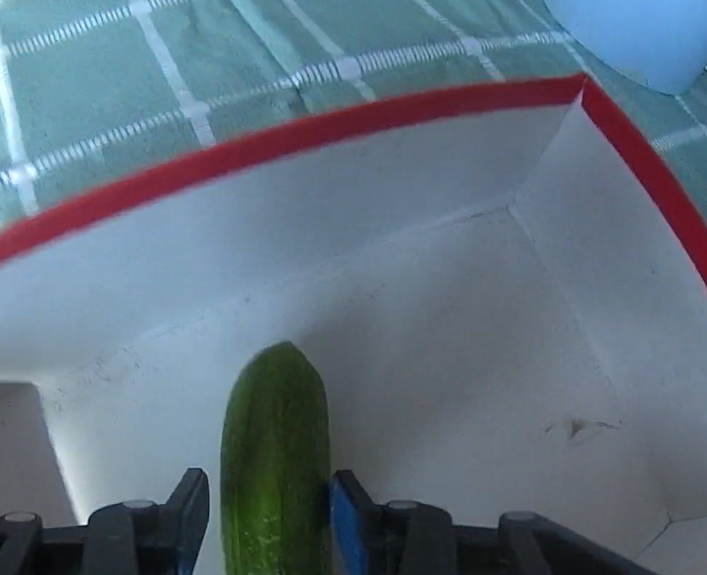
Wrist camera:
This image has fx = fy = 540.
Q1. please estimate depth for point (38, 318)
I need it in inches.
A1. I'd estimate 5.7 in.

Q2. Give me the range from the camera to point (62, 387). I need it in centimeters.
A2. About 18.3 cm from the camera.

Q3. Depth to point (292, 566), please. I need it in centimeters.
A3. Close to 11.8 cm.

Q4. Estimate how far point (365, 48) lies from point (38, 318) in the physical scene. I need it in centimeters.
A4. They're about 23.7 cm apart.

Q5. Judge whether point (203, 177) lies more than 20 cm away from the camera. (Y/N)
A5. N

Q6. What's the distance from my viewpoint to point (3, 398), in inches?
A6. Around 6.8 in.

